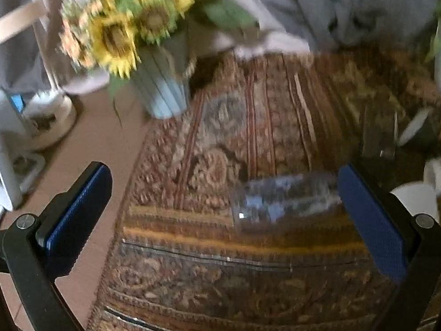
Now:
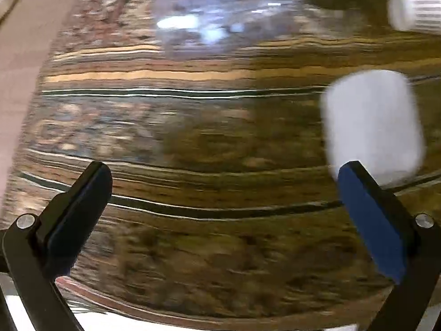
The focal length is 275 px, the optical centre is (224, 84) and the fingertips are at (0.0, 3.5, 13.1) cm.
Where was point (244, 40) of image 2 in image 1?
[301, 222]
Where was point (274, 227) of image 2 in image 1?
out of view
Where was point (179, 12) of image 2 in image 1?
[253, 204]
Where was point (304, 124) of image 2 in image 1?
[344, 290]
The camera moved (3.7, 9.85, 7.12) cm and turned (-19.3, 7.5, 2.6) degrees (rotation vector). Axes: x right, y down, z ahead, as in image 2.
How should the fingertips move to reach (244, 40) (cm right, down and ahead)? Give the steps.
Match in image 1: (301, 222)
Lens distortion: too large to triangulate
Estimated depth: about 26.8 cm
Right of the camera = (x - centre x) * depth / focal length = (244 - 224) * 26.8 / 275 = 1.9 cm
Down from the camera = (y - centre y) * depth / focal length = (40 - 84) * 26.8 / 275 = -4.3 cm
From the fingertips = (right, down, depth) - fingertips = (1.9, -4.3, 26.8) - (0.0, 3.5, 13.1) = (1.9, -7.8, 13.7) cm
Between the fingers? no
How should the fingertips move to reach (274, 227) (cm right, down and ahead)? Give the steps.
Match in image 1: out of view, so can't triangulate
Estimated depth: about 17.3 cm
Right of the camera: about 3.5 cm
Down from the camera: about 10.0 cm
From the fingertips = (right, down, depth) - fingertips = (3.5, 10.0, 17.3) - (0.0, 3.5, 13.1) = (3.5, 6.5, 4.2) cm
Between the fingers? no
